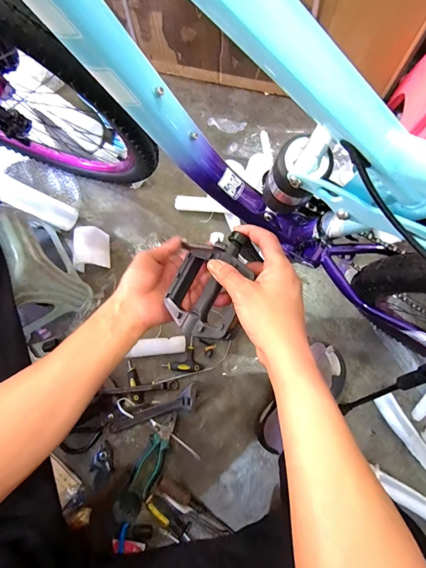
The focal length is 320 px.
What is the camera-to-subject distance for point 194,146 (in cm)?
38.4

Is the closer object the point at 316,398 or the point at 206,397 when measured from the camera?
the point at 316,398

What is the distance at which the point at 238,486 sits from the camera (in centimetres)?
71.4

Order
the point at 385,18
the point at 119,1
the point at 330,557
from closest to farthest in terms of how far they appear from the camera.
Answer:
1. the point at 330,557
2. the point at 385,18
3. the point at 119,1

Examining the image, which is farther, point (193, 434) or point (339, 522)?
point (193, 434)

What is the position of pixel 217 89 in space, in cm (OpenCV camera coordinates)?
(1.3, -60.1, 97.9)

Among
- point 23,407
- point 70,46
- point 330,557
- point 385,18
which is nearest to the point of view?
point 330,557

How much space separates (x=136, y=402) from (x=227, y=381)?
222mm

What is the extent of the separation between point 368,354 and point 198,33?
942 millimetres

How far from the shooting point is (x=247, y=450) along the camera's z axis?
734 millimetres

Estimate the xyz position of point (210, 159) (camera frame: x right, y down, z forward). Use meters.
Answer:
(-0.003, -0.161, 0.409)

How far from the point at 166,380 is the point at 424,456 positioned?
0.603m

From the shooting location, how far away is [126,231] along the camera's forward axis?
86.8 cm

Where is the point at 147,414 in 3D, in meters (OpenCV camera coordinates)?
(-0.157, 0.312, 0.754)

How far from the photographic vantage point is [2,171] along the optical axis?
86.8 cm

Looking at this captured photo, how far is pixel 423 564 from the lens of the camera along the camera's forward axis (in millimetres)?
202

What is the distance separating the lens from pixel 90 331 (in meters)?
0.371

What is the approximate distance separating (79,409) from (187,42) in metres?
0.970

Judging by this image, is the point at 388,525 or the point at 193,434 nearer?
the point at 388,525

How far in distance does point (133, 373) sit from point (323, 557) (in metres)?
0.621

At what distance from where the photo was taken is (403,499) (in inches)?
27.09

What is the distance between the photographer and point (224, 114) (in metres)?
0.975

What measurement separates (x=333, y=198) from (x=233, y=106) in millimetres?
843
